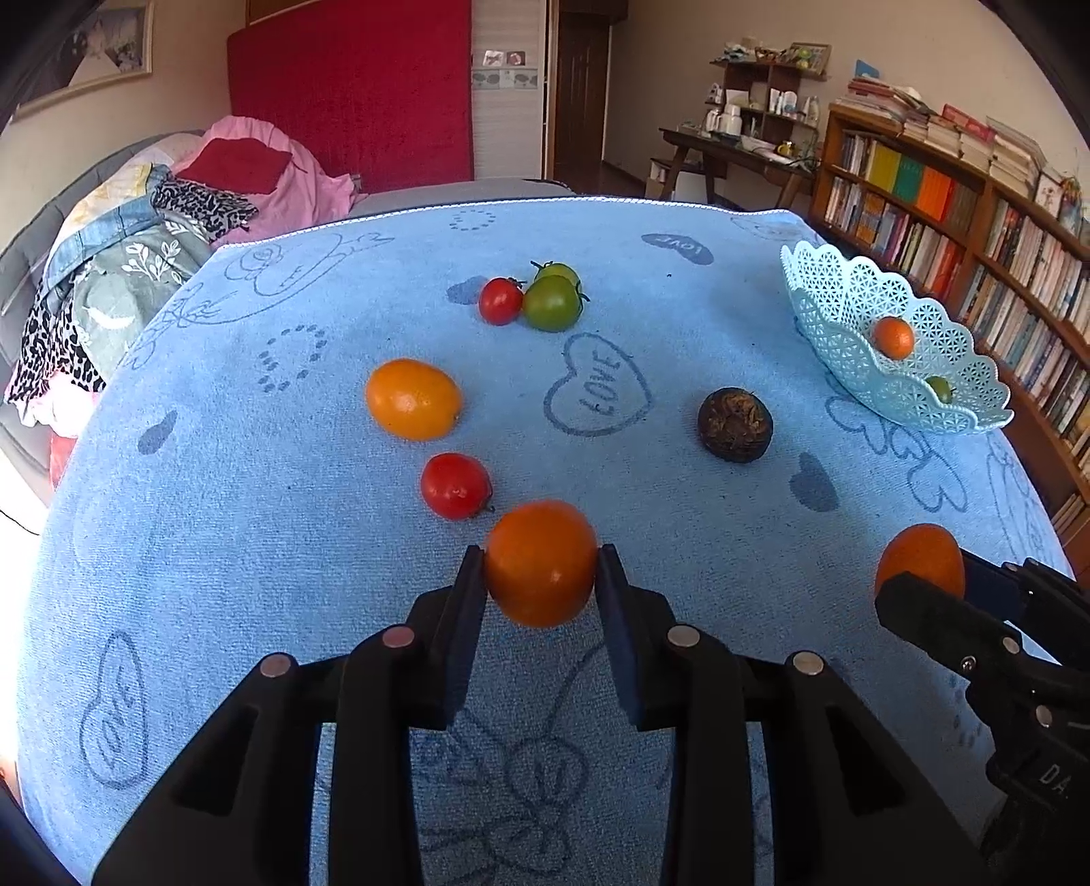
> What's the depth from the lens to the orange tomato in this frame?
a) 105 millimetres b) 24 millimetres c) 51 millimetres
a
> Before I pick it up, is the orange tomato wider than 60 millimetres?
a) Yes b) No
b
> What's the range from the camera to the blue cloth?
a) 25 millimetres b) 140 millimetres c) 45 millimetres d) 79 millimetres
b
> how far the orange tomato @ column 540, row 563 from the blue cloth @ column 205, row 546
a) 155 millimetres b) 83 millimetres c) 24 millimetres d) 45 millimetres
a
